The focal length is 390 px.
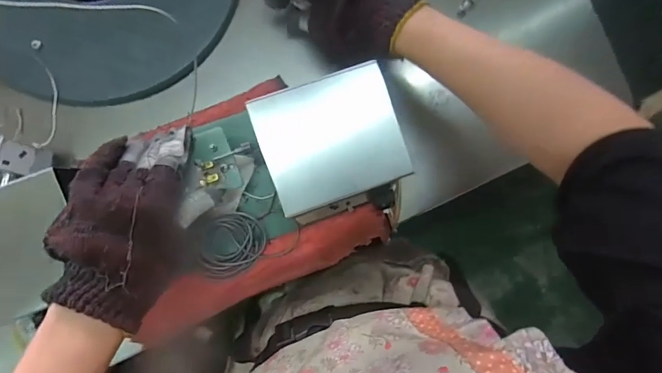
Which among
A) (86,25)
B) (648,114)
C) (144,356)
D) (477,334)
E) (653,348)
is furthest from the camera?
(144,356)

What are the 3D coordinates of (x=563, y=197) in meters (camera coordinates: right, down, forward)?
(0.180, 0.009, 0.294)

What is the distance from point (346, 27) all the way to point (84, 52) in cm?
28.9

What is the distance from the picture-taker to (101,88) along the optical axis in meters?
0.442

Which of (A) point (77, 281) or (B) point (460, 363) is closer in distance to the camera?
(B) point (460, 363)

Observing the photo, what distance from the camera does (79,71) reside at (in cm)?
43.6

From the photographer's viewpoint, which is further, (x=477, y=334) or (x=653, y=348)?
(x=477, y=334)

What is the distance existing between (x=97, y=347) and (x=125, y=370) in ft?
3.549

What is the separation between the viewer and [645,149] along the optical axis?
9.22 inches

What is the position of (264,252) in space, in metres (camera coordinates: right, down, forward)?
(-0.072, 0.073, 0.434)

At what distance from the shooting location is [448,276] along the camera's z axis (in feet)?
1.582

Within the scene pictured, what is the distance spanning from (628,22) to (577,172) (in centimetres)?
71.0

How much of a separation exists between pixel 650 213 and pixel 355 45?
0.254 m

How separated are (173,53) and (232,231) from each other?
0.207 m

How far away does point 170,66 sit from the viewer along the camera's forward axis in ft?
1.468

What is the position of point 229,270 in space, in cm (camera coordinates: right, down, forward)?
(-10.7, 9.0, 42.4)

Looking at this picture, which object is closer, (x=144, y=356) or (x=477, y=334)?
(x=477, y=334)

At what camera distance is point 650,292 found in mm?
215

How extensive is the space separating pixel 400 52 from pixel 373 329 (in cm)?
23.3

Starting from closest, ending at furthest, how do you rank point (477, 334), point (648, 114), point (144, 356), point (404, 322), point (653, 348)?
point (653, 348) → point (477, 334) → point (404, 322) → point (648, 114) → point (144, 356)

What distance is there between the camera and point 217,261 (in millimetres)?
424

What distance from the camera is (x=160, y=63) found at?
447 mm

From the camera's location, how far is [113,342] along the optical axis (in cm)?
29.4
